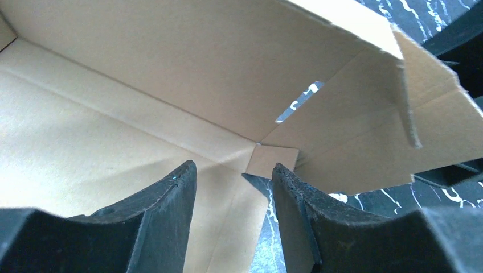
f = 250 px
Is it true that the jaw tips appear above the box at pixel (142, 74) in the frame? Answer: No.
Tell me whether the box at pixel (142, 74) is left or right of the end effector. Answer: Should be left.
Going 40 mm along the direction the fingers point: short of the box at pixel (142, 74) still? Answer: Yes.
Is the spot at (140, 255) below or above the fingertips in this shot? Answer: In the shot, the spot at (140, 255) is below the fingertips.
